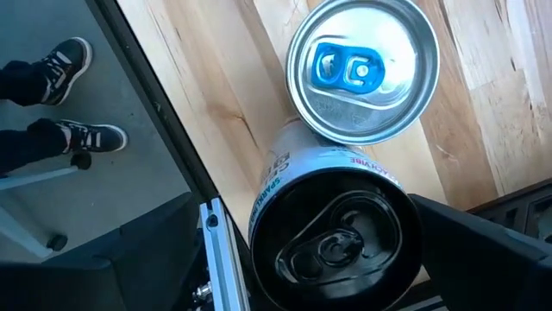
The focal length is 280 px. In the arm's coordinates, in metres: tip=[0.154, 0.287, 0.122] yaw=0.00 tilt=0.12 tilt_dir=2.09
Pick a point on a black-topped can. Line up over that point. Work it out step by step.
Black-topped can: at (332, 229)
Where the gripper would land: (308, 202)
Error right in the picture ≈ 0.007 m
Error up in the picture ≈ 0.001 m
Picture right, in the arm's axes = (cos(yaw), sin(yaw)) = (cos(0.00), sin(0.00)) = (1.000, 0.000)
Picture up, in the arm's axes = (-sin(yaw), cos(yaw)) = (0.000, 1.000)
Move = error right × picture right + error up × picture up = 0.007 × (1.000, 0.000) + 0.001 × (0.000, 1.000) = (0.007, 0.001) m
Target = tip + move = (0.154, 0.287) + (0.007, 0.001) = (0.161, 0.288) m
Distance to move = √(0.007² + 0.001²) = 0.007 m
Lined up to begin with (within 0.02 m)? 0.007 < 0.02, so yes
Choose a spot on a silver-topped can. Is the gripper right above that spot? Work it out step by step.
Silver-topped can: at (362, 70)
Where the gripper would land: (308, 202)
Error right in the picture ≈ 0.018 m
Error up in the picture ≈ 0.050 m
Picture right, in the arm's axes = (cos(yaw), sin(yaw)) = (cos(0.00), sin(0.00)) = (1.000, 0.000)
Picture up, in the arm's axes = (-sin(yaw), cos(yaw)) = (0.000, 1.000)
Move = error right × picture right + error up × picture up = 0.018 × (1.000, 0.000) + 0.050 × (0.000, 1.000) = (0.018, 0.050) m
Target = tip + move = (0.154, 0.287) + (0.018, 0.050) = (0.172, 0.337) m
Distance to move = √(0.018² + 0.050²) = 0.053 m
Lined up (within 0.02 m)? 0.053 ≥ 0.02, so no
